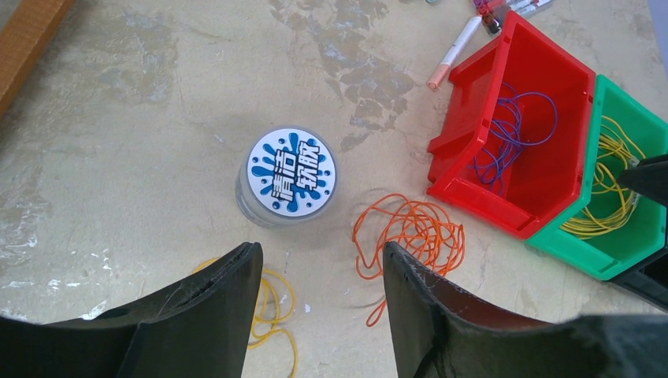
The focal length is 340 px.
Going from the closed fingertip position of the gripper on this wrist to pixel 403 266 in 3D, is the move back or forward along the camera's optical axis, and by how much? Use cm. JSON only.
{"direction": "back", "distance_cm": 3.8}

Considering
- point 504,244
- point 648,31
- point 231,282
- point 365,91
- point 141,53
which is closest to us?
point 231,282

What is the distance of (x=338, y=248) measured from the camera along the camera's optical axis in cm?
29.7

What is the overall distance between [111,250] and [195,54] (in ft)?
0.545

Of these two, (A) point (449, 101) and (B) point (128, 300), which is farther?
(A) point (449, 101)

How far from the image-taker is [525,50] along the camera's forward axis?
1.086 ft

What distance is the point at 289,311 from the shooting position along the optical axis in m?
0.273

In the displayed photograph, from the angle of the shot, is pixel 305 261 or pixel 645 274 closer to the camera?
pixel 305 261

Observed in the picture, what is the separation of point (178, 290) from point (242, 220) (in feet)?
0.615

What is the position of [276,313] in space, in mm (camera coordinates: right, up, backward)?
(-50, -96, -269)

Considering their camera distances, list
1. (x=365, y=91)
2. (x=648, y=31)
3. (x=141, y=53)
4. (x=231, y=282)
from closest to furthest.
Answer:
(x=231, y=282) < (x=141, y=53) < (x=365, y=91) < (x=648, y=31)

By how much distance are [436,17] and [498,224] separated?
0.239 metres

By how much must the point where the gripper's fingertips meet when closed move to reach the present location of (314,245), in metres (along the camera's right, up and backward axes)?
(-0.013, -0.020, -0.141)

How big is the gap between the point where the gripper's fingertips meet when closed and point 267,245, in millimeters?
139

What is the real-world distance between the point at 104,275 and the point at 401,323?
223 millimetres

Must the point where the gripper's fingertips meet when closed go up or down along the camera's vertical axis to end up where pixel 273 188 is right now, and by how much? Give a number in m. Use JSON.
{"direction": "up", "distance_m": 0.027}

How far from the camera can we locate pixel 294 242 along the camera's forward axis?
0.284 m

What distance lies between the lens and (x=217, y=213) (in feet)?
0.872

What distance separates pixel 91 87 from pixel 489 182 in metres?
0.370

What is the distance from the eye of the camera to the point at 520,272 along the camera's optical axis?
0.365 meters

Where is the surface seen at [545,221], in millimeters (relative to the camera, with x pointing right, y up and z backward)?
(195, -28, -318)

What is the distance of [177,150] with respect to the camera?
0.263m

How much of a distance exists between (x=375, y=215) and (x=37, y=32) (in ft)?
0.917

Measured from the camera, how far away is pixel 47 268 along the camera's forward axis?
0.223 metres

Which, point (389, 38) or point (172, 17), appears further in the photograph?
point (389, 38)

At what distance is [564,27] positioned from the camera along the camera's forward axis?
0.461 meters

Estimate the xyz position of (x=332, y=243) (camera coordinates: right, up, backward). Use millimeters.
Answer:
(-6, -45, -295)
